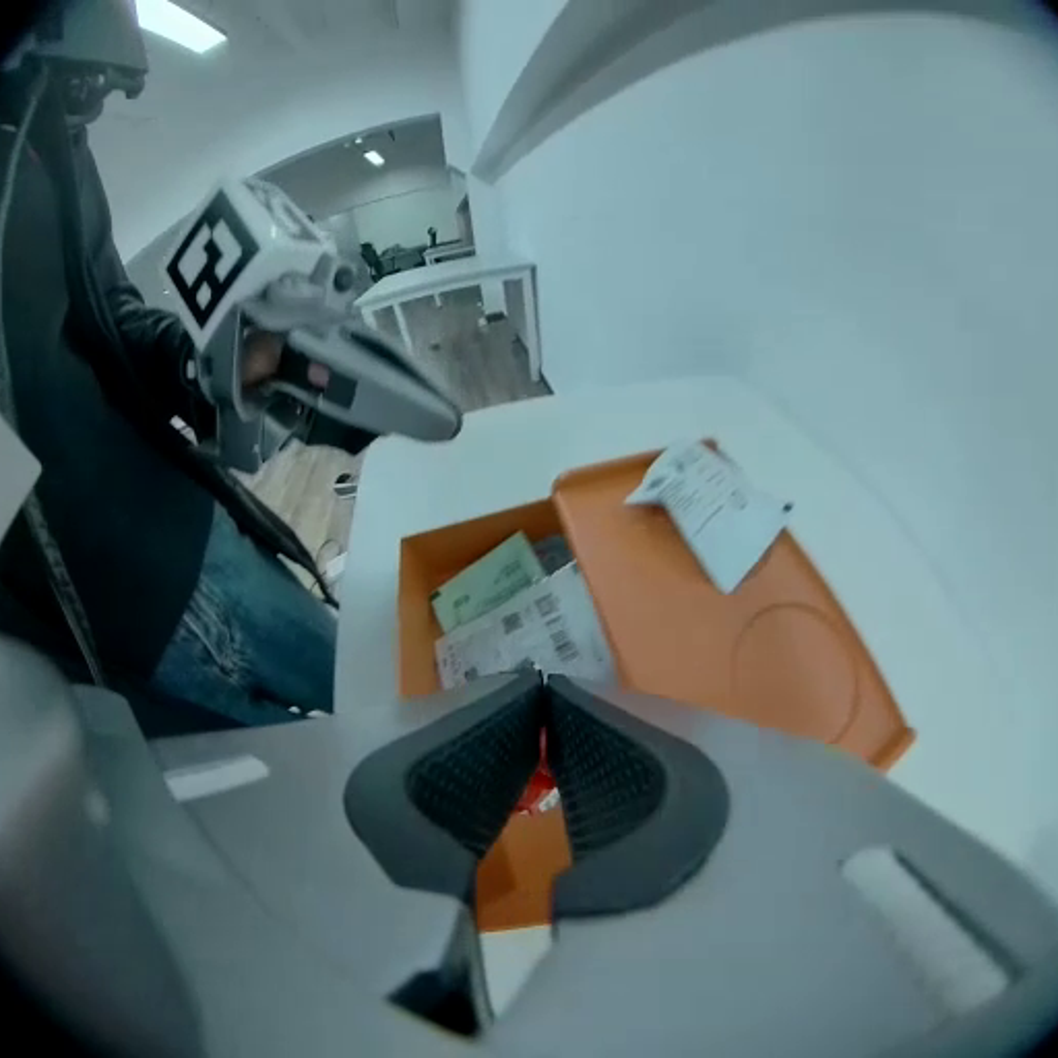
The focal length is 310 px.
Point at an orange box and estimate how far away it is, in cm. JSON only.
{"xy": [773, 651], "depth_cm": 13.7}
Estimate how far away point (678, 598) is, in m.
0.161
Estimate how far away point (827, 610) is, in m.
0.144
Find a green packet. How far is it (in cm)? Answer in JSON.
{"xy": [507, 567], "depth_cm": 23.1}
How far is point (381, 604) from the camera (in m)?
0.244
